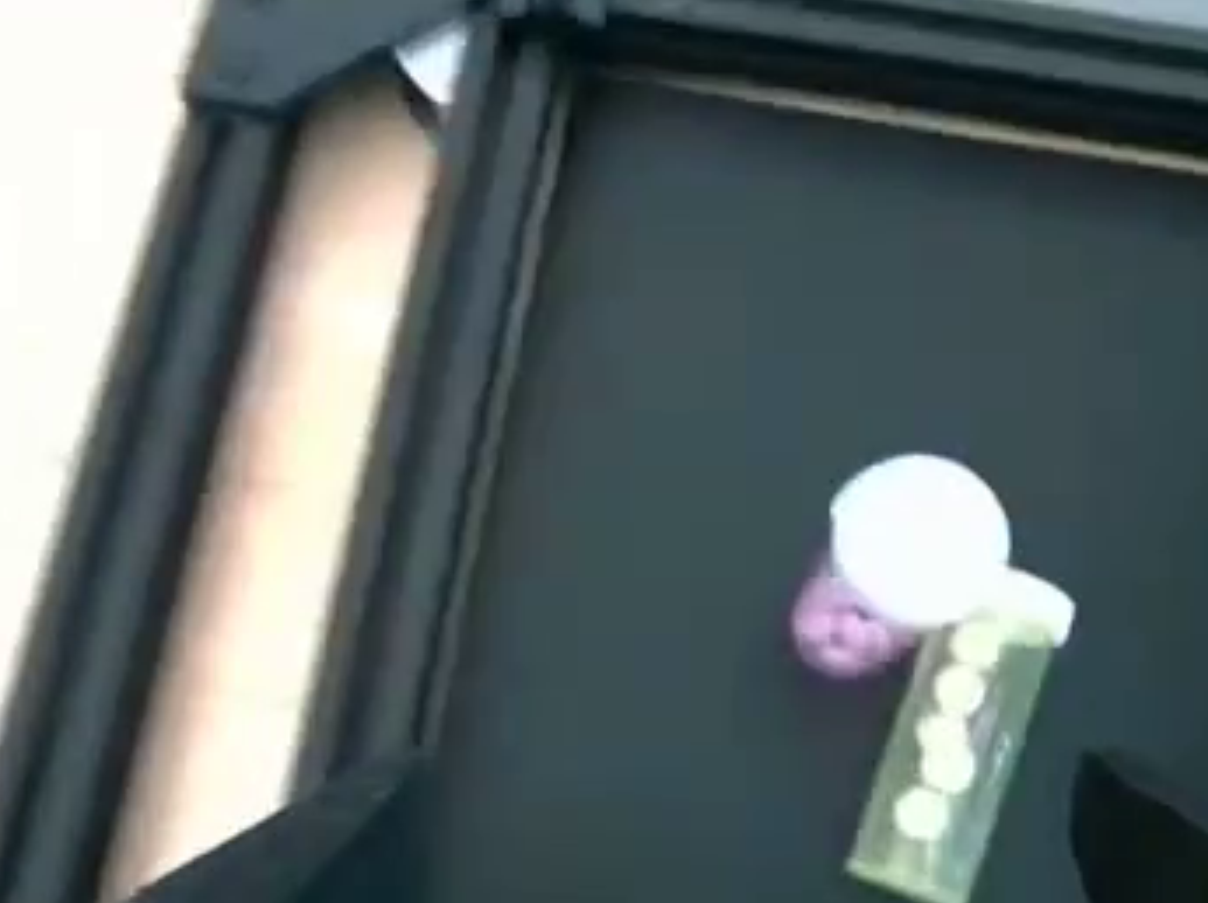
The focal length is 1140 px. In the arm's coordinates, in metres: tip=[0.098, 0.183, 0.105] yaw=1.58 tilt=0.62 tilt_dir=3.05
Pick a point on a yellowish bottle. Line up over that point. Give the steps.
Yellowish bottle: at (978, 663)
Going straight down, the gripper lands at: (656, 855)
Gap right in the picture ≈ 0.061 m
Gap up in the picture ≈ 0.034 m
Picture right, in the arm's axes = (cos(yaw), sin(yaw)) = (cos(1.58), sin(1.58)) = (-0.009, 1.000)
Picture up, in the arm's axes = (-sin(yaw), cos(yaw)) = (-1.000, -0.009)
Move = gap right · picture right + gap up · picture up = 0.061 · (-0.009, 1.000) + 0.034 · (-1.000, -0.009) = (-0.035, 0.061) m
Target = tip + move = (0.098, 0.183) + (-0.035, 0.061) = (0.063, 0.244) m
Length of the move = √((-0.035)² + 0.061²) = 0.070 m
Lined up before the move (within 0.02 m)? 0.070 ≥ 0.02, so no
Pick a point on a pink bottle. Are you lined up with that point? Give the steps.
Pink bottle: at (908, 568)
Going straight down, the gripper lands at: (656, 855)
Gap right in the picture ≈ 0.033 m
Gap up in the picture ≈ 0.039 m
Picture right, in the arm's axes = (cos(yaw), sin(yaw)) = (cos(1.58), sin(1.58)) = (-0.009, 1.000)
Picture up, in the arm's axes = (-sin(yaw), cos(yaw)) = (-1.000, -0.009)
Move = gap right · picture right + gap up · picture up = 0.033 · (-0.009, 1.000) + 0.039 · (-1.000, -0.009) = (-0.039, 0.033) m
Target = tip + move = (0.098, 0.183) + (-0.039, 0.033) = (0.059, 0.216) m
Length of the move = √((-0.039)² + 0.033²) = 0.051 m
Lined up (within 0.02 m)? 0.051 ≥ 0.02, so no
